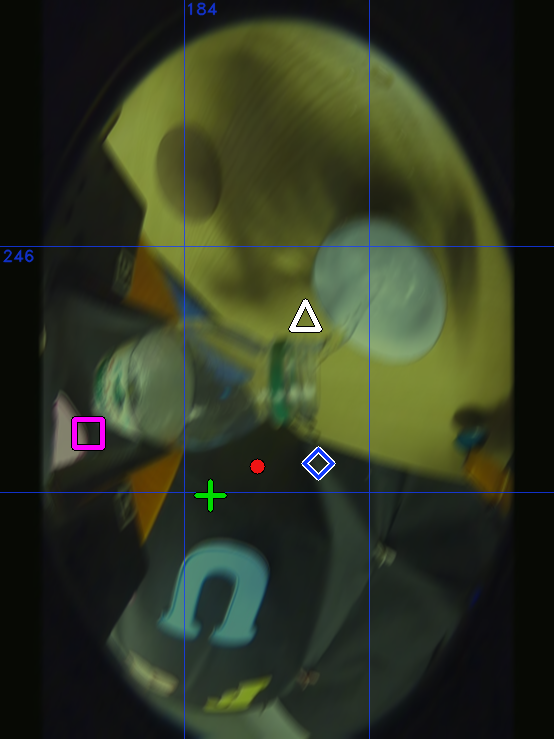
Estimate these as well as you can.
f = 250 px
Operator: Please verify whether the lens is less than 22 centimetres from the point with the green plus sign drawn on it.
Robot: no
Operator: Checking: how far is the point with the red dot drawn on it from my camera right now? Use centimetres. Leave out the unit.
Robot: 54.1
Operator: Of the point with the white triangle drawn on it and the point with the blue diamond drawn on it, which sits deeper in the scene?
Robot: point with the blue diamond drawn on it
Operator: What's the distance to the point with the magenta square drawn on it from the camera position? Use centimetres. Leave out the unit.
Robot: 28.7
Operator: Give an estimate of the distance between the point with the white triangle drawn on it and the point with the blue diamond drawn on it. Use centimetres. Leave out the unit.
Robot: 48.0
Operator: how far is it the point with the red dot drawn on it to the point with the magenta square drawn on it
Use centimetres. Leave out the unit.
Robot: 42.2
